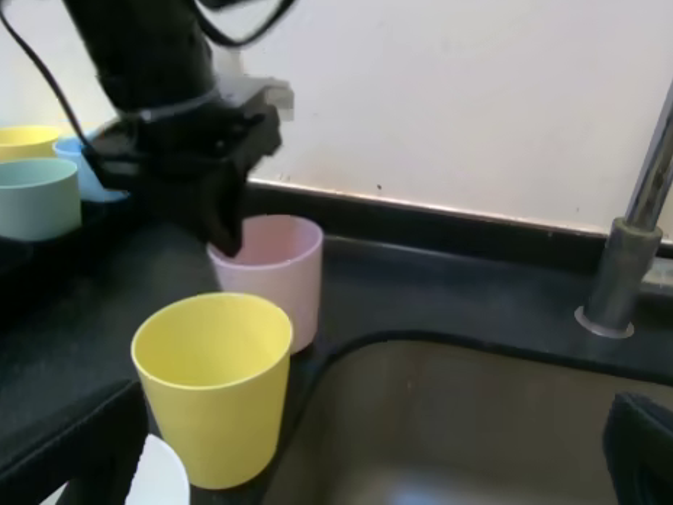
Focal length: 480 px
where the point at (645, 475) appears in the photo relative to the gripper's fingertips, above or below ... below
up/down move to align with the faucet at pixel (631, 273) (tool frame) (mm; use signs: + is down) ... 122
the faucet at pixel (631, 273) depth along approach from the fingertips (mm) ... 252
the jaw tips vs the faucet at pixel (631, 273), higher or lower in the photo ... lower
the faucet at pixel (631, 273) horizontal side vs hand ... right
